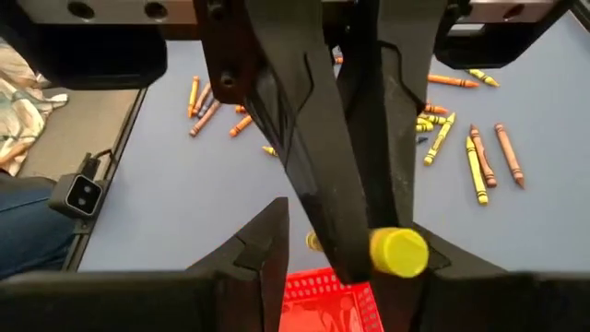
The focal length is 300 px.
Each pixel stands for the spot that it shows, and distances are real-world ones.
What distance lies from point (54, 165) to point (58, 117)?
0.36 metres

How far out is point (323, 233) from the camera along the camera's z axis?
70mm

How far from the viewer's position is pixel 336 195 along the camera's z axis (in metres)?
0.07

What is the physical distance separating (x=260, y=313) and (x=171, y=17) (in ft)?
0.28

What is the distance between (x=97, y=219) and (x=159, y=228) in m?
0.10

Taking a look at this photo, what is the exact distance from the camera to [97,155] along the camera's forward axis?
429mm

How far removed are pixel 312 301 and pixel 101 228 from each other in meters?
0.29

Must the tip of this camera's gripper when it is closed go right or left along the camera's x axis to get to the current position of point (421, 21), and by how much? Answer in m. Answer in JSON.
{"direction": "right", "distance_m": 0.022}

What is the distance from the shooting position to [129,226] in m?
0.39

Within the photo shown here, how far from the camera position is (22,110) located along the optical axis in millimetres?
1631

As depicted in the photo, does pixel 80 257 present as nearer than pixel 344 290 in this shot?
No

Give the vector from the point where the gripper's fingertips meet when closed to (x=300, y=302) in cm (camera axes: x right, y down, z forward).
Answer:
(-0.4, 12.2, 19.7)

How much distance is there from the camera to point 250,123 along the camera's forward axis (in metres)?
0.45

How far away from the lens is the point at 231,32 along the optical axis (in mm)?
82

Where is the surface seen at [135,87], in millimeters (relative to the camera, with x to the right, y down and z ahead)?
(-57, -28, 109)

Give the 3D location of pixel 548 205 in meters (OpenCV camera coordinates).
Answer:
(0.278, 0.045, 0.323)

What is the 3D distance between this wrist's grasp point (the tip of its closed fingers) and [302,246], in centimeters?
24.2

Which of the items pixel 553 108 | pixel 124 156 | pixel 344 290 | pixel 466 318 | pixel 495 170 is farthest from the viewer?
pixel 124 156

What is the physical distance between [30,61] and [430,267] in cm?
12.4

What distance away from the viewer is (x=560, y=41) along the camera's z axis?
447mm

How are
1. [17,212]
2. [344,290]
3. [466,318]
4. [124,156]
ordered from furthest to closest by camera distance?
[17,212] → [124,156] → [344,290] → [466,318]

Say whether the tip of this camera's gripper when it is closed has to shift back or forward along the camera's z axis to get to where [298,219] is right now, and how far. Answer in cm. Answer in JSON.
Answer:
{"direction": "forward", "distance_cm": 24.9}

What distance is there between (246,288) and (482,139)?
41.5cm

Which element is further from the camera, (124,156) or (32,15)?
(124,156)

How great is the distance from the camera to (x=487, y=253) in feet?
1.01

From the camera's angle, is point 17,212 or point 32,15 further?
point 17,212

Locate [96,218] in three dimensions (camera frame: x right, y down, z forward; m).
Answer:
(-0.264, 0.072, 0.399)
